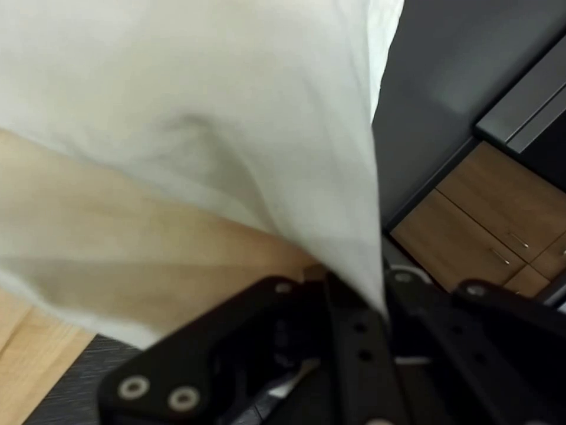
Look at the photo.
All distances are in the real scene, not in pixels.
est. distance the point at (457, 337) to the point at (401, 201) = 2.2 m.
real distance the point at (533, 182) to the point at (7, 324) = 2.1 m.
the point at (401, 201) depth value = 2.2 m.
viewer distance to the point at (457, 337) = 0.1 m.
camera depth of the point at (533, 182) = 2.0 m.
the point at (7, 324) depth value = 0.3 m.
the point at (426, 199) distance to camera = 2.2 m.
